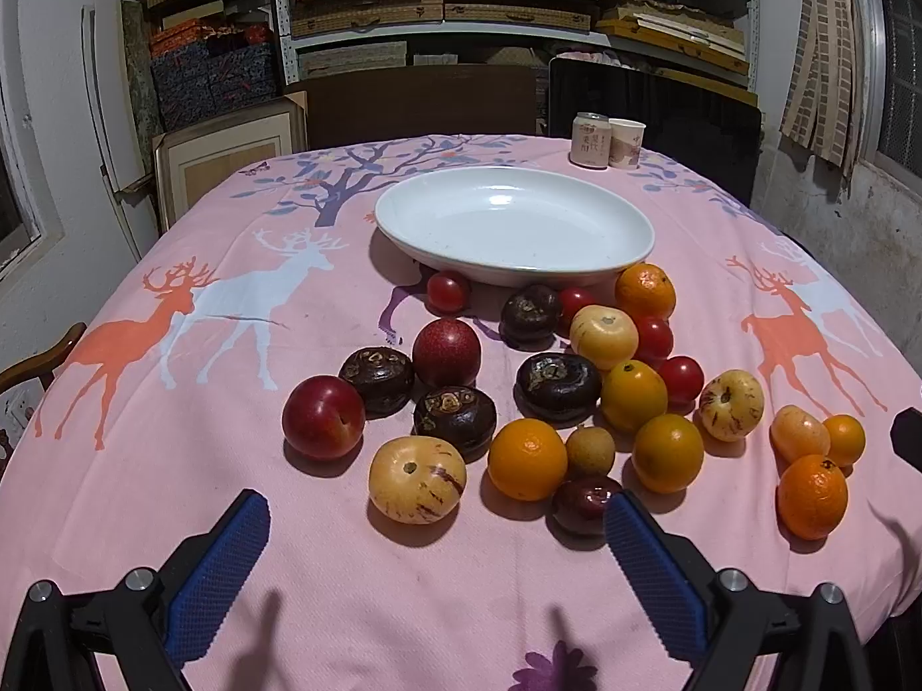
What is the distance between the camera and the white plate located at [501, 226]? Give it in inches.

Roughly 15 in

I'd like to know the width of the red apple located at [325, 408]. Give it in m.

Roughly 0.04 m

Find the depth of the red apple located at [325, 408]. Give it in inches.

Roughly 7 in

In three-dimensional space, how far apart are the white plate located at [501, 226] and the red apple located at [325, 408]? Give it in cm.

Roughly 27 cm

